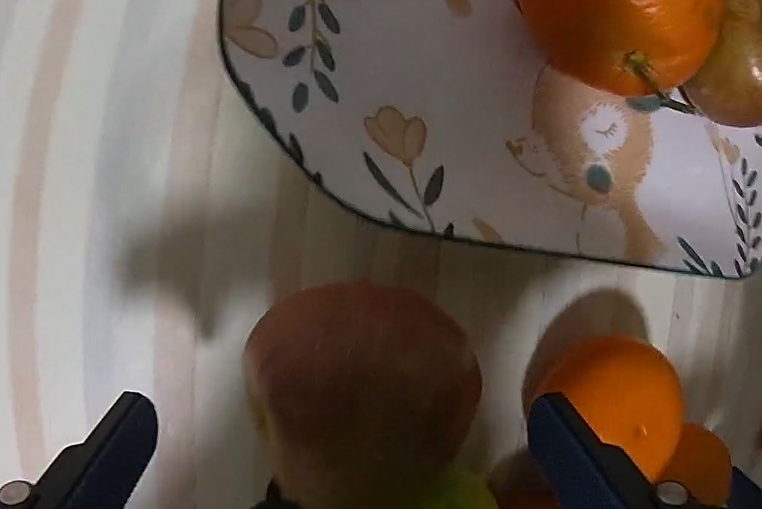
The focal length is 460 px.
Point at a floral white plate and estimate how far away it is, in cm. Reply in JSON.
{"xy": [376, 41], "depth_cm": 14.1}
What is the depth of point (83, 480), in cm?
7.0
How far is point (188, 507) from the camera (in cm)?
15.1
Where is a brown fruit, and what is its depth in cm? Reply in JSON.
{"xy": [364, 383], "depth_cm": 10.0}
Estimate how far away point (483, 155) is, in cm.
14.6
